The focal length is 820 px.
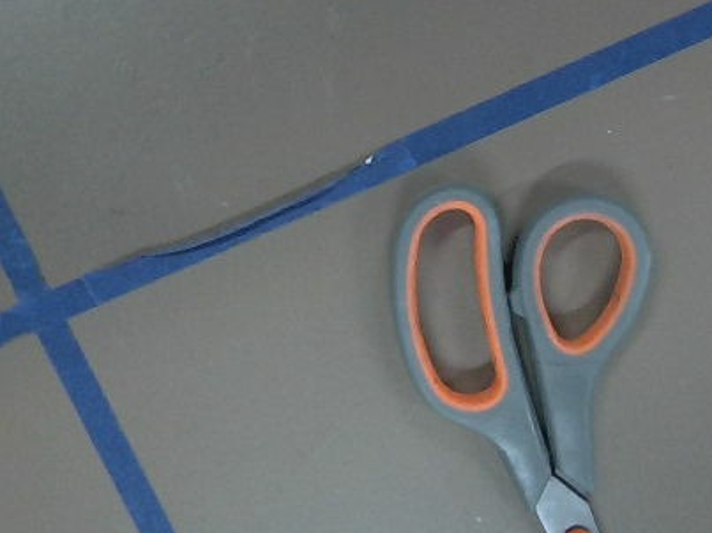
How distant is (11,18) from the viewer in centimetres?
24.0

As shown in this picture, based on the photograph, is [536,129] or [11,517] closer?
[536,129]

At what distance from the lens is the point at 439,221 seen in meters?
0.245

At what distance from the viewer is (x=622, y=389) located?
25.2 cm

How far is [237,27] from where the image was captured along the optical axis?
238mm

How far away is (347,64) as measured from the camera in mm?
239

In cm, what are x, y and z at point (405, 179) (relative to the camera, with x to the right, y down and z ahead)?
(1.5, -2.6, 24.4)

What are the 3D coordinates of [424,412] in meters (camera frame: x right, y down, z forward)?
(0.021, 0.045, 0.255)

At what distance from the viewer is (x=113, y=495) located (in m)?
0.261

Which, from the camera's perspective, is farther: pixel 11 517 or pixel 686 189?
pixel 11 517

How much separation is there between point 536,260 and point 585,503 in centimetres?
7.9

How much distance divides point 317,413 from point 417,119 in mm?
95

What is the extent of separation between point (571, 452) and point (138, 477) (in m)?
0.133

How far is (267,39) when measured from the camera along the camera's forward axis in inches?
9.39

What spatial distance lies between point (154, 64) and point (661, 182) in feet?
0.504

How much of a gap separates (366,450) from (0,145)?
0.141 m

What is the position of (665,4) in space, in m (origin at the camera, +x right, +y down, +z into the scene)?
(0.091, -0.077, 0.233)

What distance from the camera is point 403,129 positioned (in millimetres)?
241

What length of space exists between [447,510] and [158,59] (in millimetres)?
163

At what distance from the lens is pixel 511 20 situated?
0.772 feet
